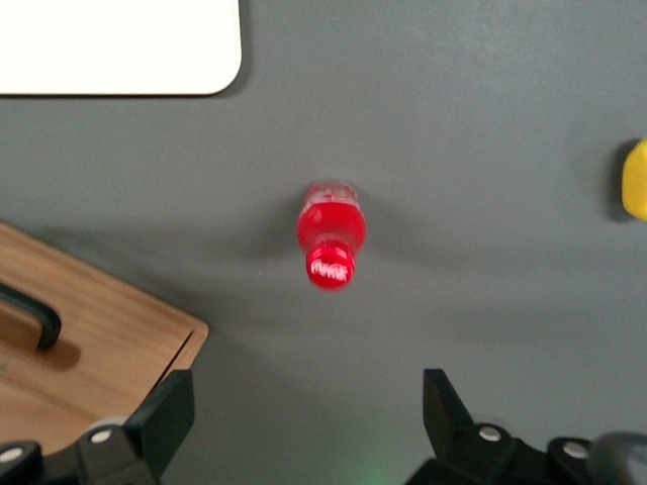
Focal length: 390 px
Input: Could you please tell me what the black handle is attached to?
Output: The wooden object
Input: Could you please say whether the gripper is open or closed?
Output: The gripper is open, with its two black fingers spread apart.
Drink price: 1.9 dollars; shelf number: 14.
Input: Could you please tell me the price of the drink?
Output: The drink costs 1.9 dollars.
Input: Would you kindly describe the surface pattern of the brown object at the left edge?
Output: It has a light brown wood-grain pattern.
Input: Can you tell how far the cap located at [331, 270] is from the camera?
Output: 0.216 m
